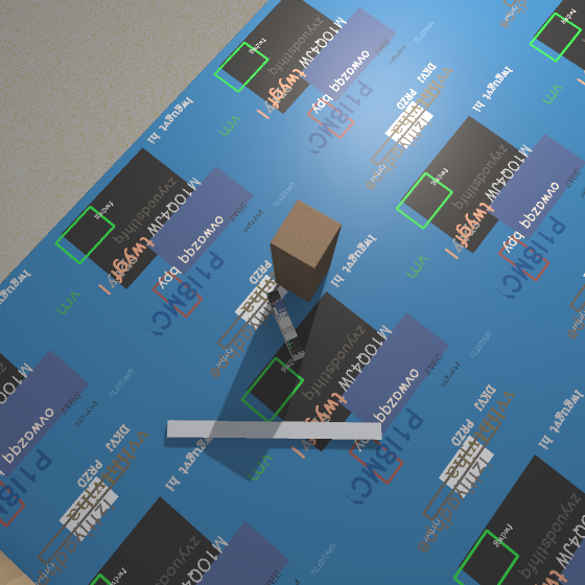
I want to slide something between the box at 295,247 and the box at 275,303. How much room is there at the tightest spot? 1.9 centimeters
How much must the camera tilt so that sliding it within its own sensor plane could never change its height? 12°
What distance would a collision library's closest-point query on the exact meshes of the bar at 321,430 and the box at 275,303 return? 8.4 centimeters
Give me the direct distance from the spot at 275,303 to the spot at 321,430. 18.9 centimeters
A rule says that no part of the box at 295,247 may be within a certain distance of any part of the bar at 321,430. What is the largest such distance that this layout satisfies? 17.1 centimeters
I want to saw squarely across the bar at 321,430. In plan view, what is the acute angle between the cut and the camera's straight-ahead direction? 1°
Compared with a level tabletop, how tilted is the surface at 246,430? 0°
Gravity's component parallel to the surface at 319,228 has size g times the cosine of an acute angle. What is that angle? 90°
